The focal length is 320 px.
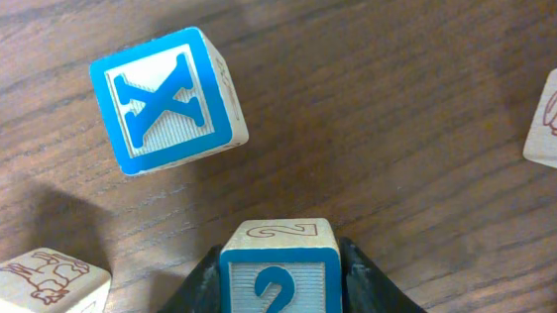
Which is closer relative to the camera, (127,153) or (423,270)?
(127,153)

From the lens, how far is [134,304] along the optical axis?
11.4cm

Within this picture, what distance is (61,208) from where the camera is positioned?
114 mm

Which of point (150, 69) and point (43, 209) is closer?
point (150, 69)

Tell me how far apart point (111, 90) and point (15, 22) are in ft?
0.229

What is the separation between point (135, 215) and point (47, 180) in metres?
0.035

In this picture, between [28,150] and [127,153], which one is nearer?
[127,153]

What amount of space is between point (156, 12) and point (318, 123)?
0.068 metres

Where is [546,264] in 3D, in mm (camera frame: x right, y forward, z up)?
(88, 106, -35)

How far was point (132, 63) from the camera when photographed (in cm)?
7.9

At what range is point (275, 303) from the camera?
7.9cm

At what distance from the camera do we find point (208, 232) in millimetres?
112

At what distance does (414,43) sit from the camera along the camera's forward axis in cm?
10.6

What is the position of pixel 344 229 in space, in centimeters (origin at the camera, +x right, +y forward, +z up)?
(2.2, 10.9, -2.5)

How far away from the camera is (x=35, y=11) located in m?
0.112

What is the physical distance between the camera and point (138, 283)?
11.3 cm

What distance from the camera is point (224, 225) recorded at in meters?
0.111

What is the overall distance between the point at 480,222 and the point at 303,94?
72mm

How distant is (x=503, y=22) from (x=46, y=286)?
0.165 metres

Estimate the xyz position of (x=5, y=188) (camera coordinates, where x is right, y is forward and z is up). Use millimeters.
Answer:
(-100, 115, -12)

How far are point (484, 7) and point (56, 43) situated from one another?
0.481ft
